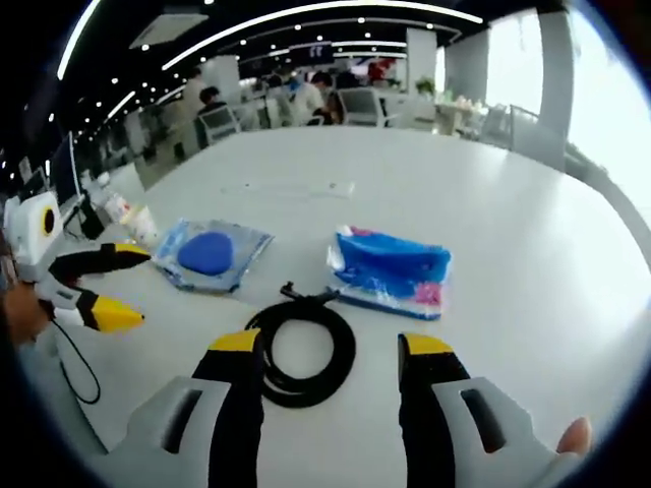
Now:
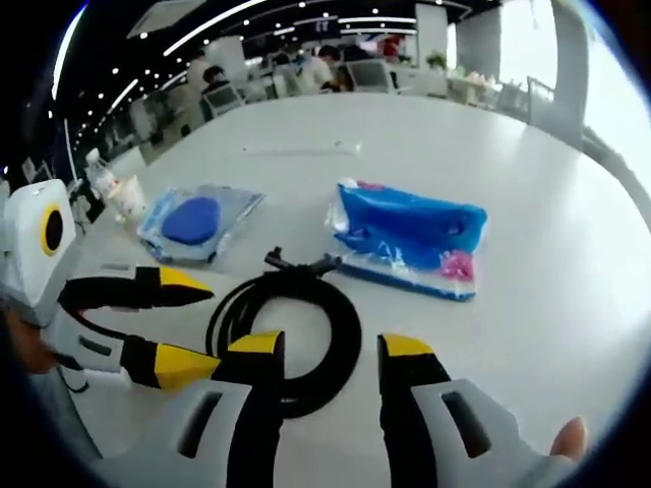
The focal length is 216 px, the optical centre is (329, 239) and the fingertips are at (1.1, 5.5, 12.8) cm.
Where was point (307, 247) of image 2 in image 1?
[312, 281]
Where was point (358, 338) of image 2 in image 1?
[353, 350]
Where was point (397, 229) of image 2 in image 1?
[382, 267]
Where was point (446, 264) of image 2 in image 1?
[419, 293]
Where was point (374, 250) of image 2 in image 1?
[364, 284]
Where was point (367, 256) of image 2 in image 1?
[359, 288]
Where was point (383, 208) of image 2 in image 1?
[371, 253]
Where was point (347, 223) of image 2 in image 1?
[343, 263]
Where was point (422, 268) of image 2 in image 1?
[401, 296]
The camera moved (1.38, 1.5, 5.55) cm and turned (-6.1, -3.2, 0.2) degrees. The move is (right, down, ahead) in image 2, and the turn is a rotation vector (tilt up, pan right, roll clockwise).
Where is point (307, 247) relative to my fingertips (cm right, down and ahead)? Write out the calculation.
Same point in image 1: (312, 281)
Lens distortion: small
With the camera's turn undone = (312, 281) rotated by (6.1, 3.2, -0.2) degrees = (324, 257)
Disparity in x = 324 - 307 = 17 px
Pixels from centre = 324 - 329 = -5 px
Depth = (focal length * move right - pixels from centre * move ahead) / disparity = (216 * 1.38 - (-5) * 5.55) / 17 = (298.08 - (-27.75)) / 17 = 325.83 / 17 = 19.2 cm
Right of the camera = (x - centre x) * depth / focal length = (307 - 329) * 19.2 / 216 = -2.0 cm
Down from the camera = (y - centre y) * depth / focal length = (247 - 239) * 19.2 / 216 = 0.7 cm
From the fingertips = (right, down, depth) - fingertips = (-2.0, 0.7, 19.2) - (1.1, 5.5, 12.8) = (-3.1, -4.8, 6.4) cm
Would closing now pinch that exact spot? no
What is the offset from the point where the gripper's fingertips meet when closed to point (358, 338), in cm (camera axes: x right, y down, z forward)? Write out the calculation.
Same point in image 1: (353, 350)
Lens distortion: too large to triangulate
Depth by eye: about 12.9 cm
Right of the camera: about 1.9 cm
Down from the camera: about 6.4 cm
From the fingertips = (right, down, depth) - fingertips = (1.9, 6.4, 12.9) - (1.1, 5.5, 12.8) = (0.8, 0.9, 0.1) cm
Would closing now pinch that exact spot? yes
